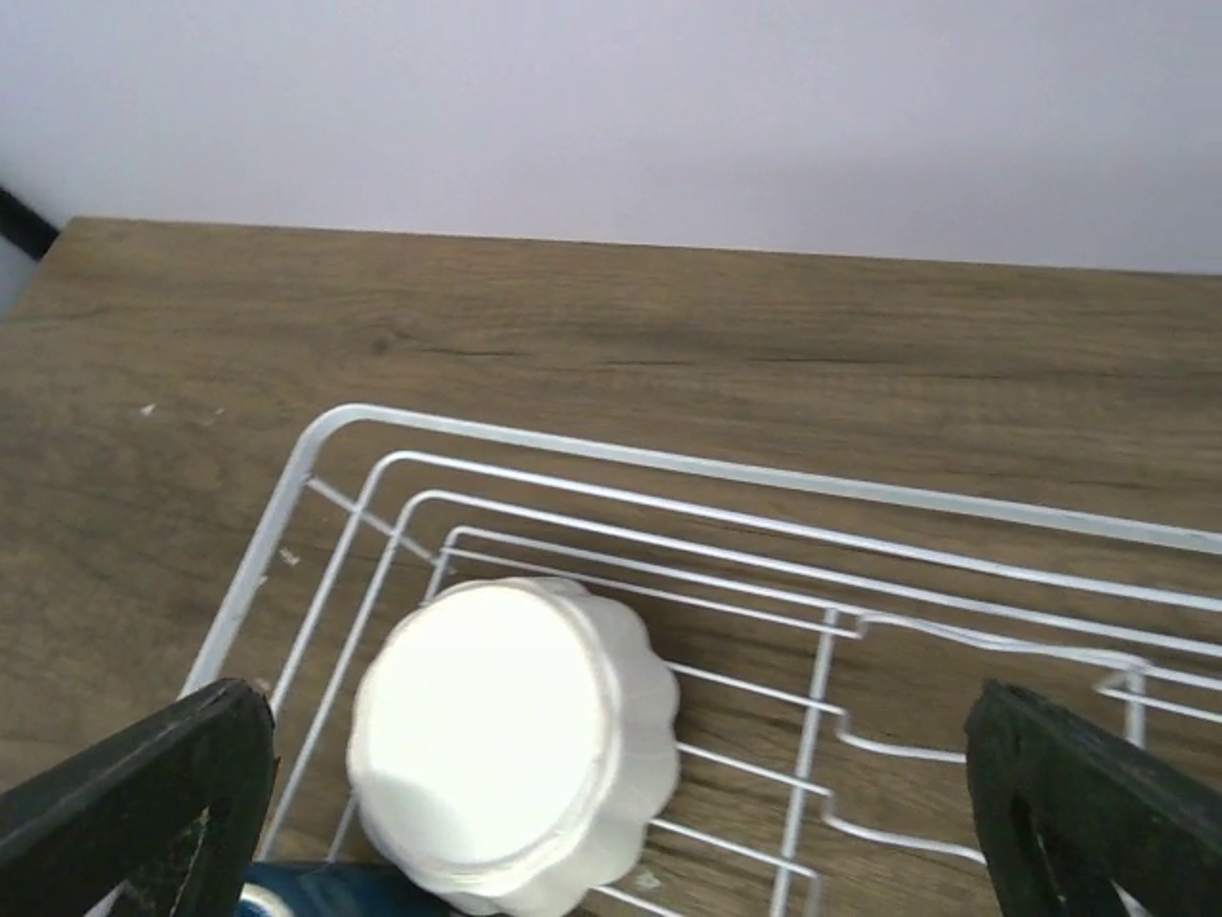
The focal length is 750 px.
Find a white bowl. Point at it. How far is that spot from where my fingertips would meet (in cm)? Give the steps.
Where the fingertips would meet: pixel (619, 727), depth ≈ 9.5 cm
White bowl: pixel (516, 755), depth ≈ 27.9 cm
Forward = object depth - fingertip depth = 27.9 - 9.5 = 18.4 cm
Right of the fingertips ≈ -3.6 cm
Down from the fingertips ≈ 7.7 cm
Total distance = sqrt(forward^2 + right^2 + down^2) = sqrt(18.4^2 + (-3.6)^2 + 7.7^2) = 20.3 cm
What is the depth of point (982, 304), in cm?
38.1
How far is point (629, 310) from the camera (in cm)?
44.0
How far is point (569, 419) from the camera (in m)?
0.417
